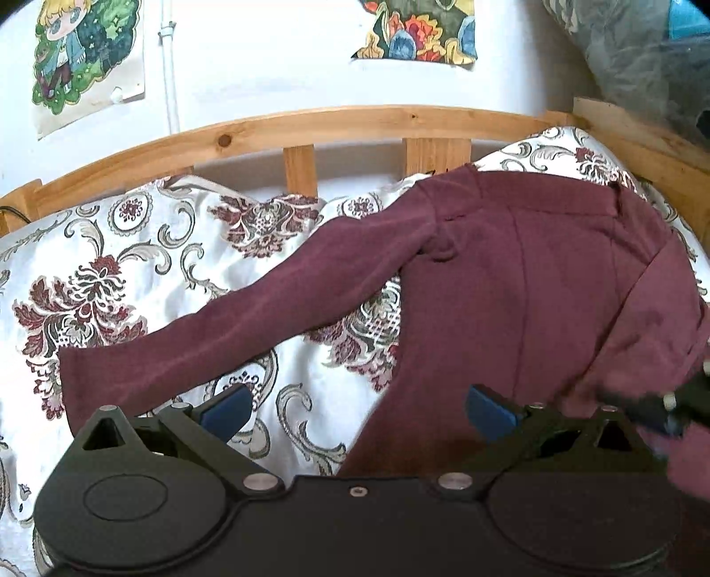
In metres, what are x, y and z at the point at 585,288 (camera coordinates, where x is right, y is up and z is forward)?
(0.239, 0.020, 0.291)

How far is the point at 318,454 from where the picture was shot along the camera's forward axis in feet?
0.721

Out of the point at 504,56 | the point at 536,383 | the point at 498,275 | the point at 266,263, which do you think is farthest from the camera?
the point at 504,56

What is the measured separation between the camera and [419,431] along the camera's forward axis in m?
0.225

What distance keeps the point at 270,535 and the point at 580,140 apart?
0.569 metres

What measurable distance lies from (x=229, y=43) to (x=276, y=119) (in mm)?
178

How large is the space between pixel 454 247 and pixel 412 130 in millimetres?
250

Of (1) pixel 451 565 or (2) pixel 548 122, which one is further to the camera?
(2) pixel 548 122

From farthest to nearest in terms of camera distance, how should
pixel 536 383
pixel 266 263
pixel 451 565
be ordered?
pixel 266 263, pixel 536 383, pixel 451 565

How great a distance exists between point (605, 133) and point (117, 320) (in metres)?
0.809

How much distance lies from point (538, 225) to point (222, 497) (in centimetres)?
40.5

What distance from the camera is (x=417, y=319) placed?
0.930 feet

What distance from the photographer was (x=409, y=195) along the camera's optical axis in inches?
16.87

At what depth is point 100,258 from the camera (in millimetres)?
301

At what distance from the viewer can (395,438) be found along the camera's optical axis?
0.730ft

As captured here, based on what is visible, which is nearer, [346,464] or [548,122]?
[346,464]

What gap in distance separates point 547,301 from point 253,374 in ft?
0.929

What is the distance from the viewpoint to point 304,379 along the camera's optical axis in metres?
0.259

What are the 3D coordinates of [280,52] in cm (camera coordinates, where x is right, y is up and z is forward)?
(-12.4, 40.4, 40.2)

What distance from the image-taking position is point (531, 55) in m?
0.458

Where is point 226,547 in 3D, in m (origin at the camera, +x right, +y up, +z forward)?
(-0.022, -0.039, 0.041)

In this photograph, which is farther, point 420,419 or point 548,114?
point 548,114

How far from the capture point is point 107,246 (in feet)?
1.024
